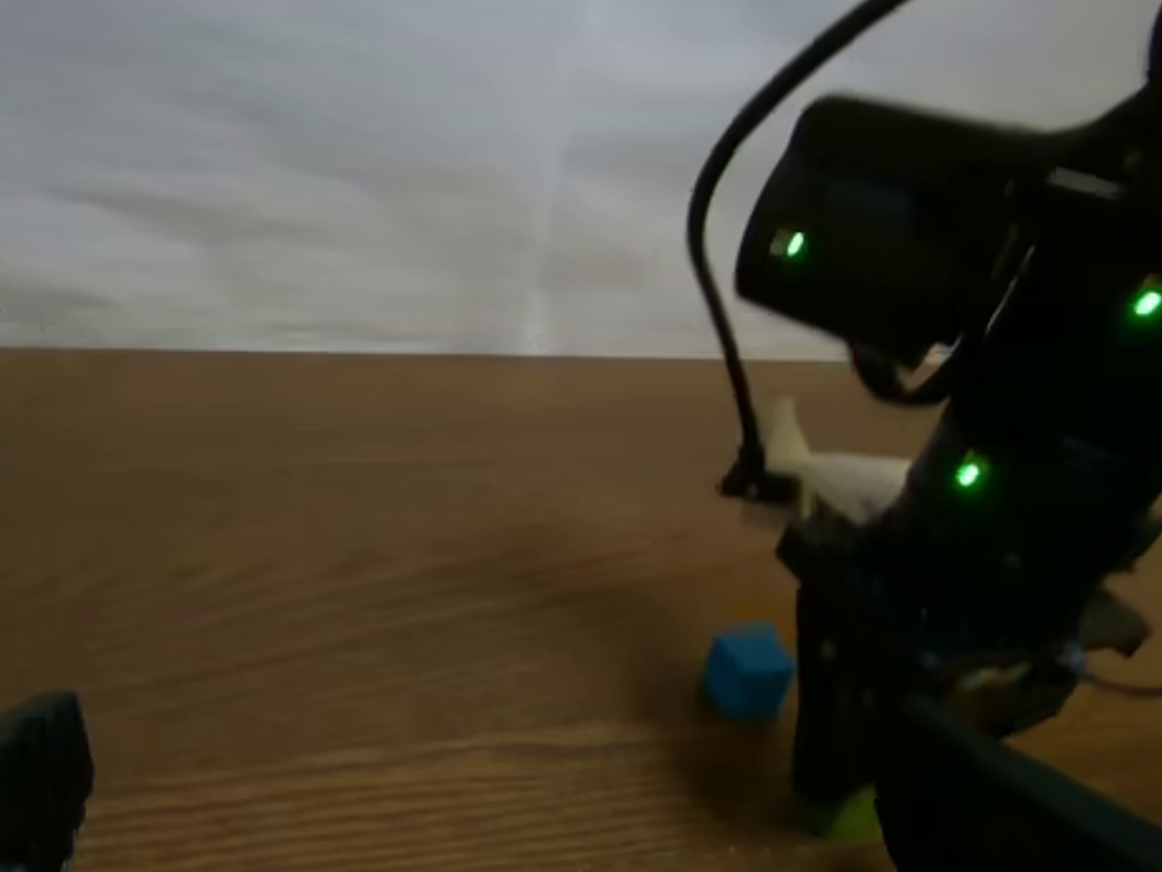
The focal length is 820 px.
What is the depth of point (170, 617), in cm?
36.7
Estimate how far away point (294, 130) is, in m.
0.559
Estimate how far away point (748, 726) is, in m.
0.357
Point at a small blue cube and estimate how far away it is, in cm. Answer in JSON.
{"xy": [746, 671], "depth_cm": 35.0}
